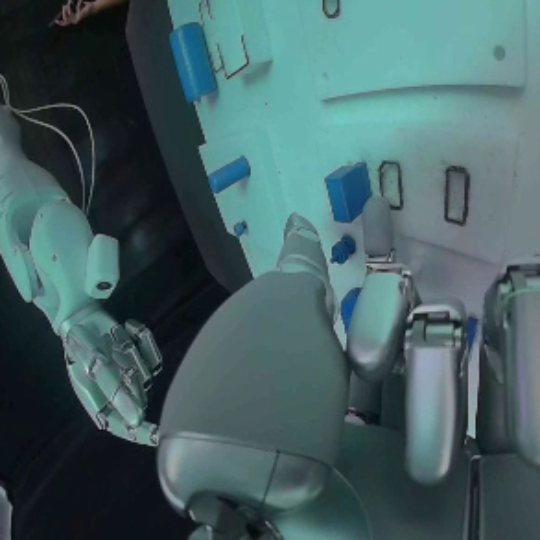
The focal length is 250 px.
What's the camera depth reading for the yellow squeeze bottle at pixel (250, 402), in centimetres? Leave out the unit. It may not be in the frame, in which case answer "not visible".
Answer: not visible
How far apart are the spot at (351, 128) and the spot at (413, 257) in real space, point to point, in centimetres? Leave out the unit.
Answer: 7
